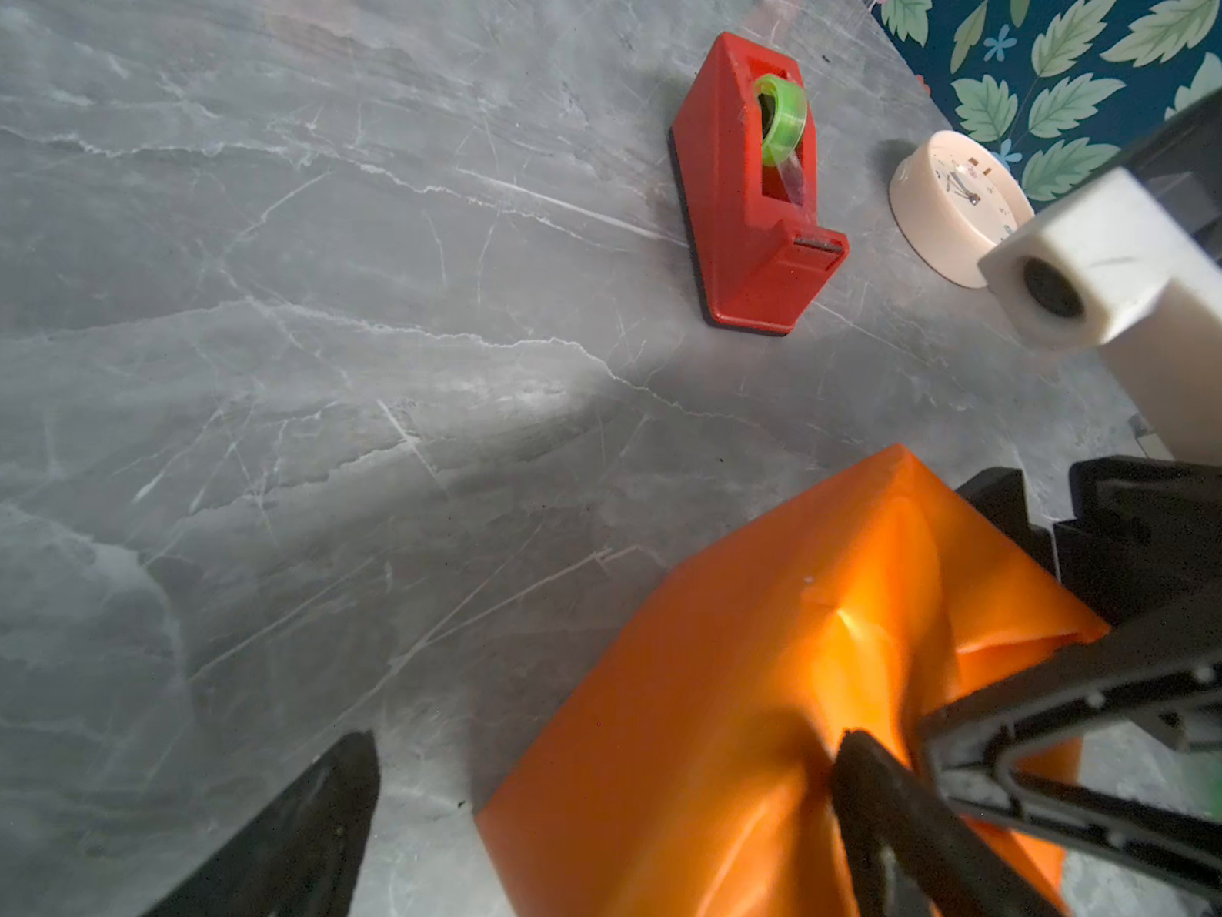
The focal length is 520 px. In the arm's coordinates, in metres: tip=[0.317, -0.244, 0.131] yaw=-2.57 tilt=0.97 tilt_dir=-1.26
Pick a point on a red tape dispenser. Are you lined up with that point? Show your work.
Red tape dispenser: pixel (766, 258)
Going straight down, the gripper lands at: (495, 752)
Error right in the picture ≈ 0.112 m
Error up in the picture ≈ 0.215 m
Picture right, in the arm's axes = (cos(yaw), sin(yaw)) = (cos(-2.57), sin(-2.57)) = (-0.841, -0.541)
Picture up, in the arm's axes = (-sin(yaw), cos(yaw)) = (0.541, -0.841)
Move = error right × picture right + error up × picture up = 0.112 × (-0.841, -0.541) + 0.215 × (0.541, -0.841) = (0.022, -0.241) m
Target = tip + move = (0.317, -0.244) + (0.022, -0.241) = (0.339, -0.485) m
Distance to move = √(0.022² + (-0.241)²) = 0.242 m
Lined up (within 0.02 m)? 0.242 ≥ 0.02, so no
